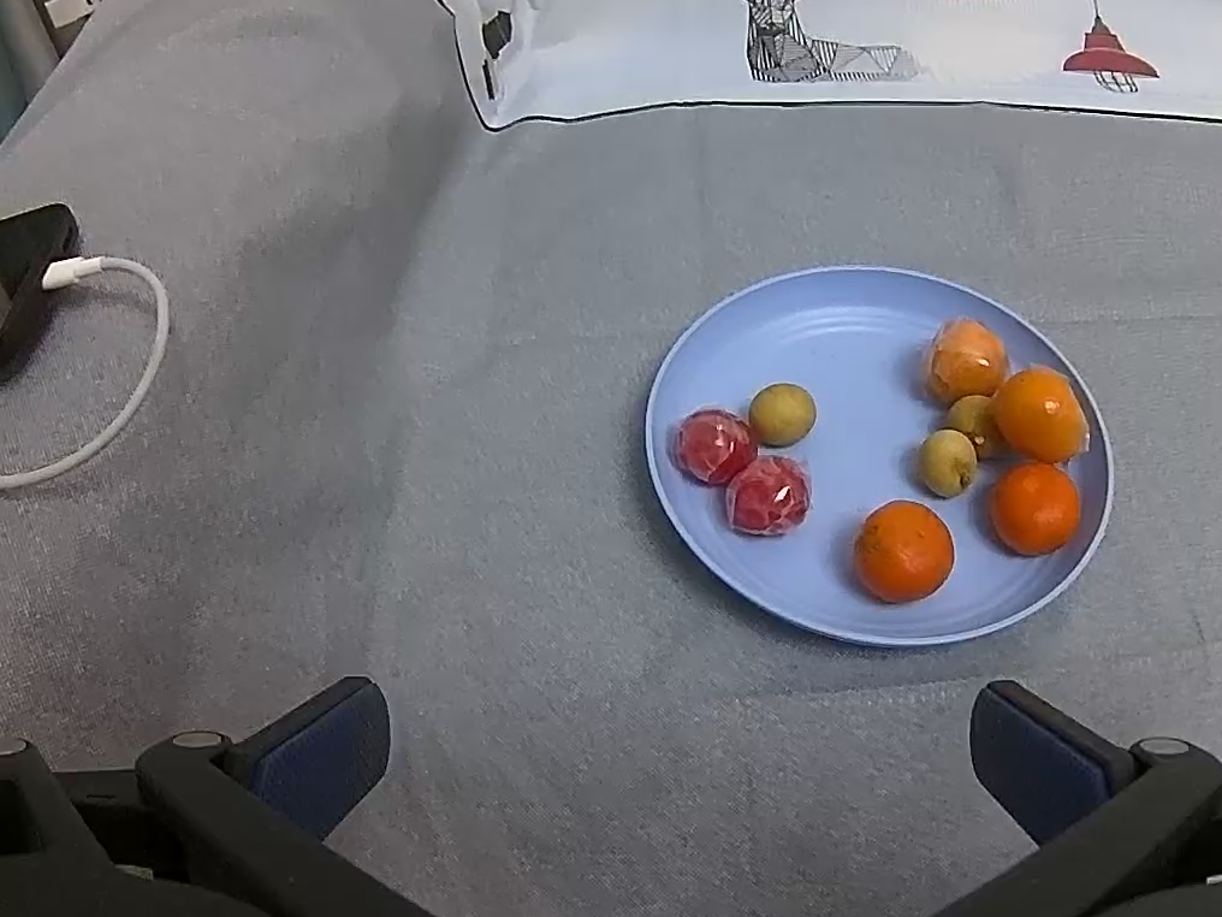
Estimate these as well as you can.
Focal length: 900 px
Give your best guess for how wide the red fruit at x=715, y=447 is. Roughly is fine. roughly 3 cm
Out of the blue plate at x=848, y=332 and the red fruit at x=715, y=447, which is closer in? the red fruit
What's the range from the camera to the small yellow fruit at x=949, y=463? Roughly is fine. roughly 36 cm
